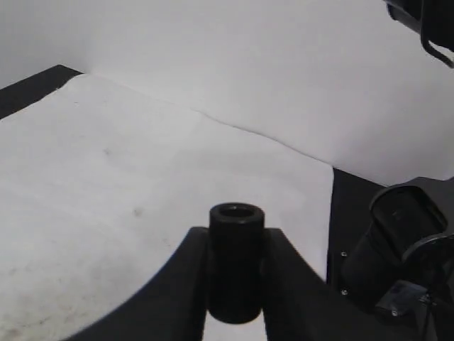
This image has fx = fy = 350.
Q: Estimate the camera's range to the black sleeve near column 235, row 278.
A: 10 cm
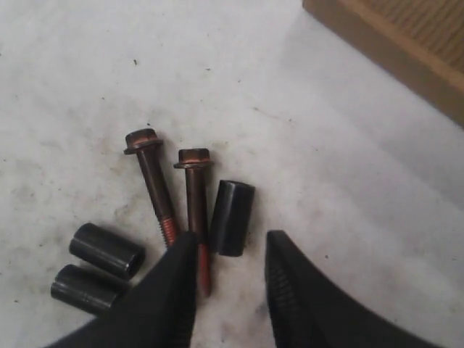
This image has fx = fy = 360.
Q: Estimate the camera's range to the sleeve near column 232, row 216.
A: 17 cm
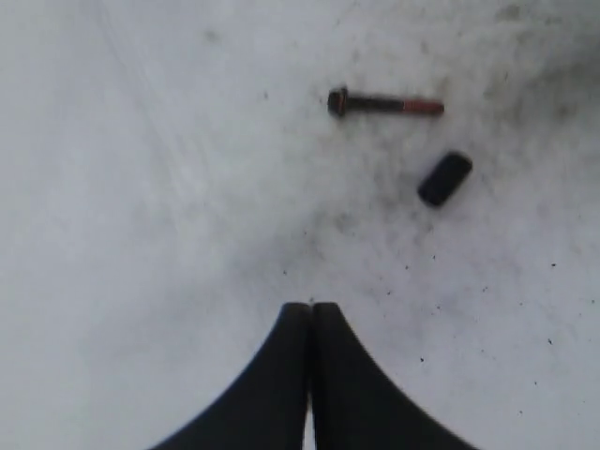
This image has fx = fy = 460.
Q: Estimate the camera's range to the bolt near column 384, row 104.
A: 29 cm
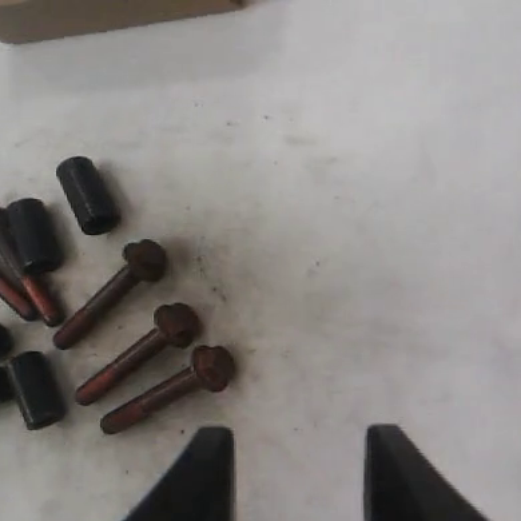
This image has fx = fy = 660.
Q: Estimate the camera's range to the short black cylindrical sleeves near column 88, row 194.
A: 30 cm
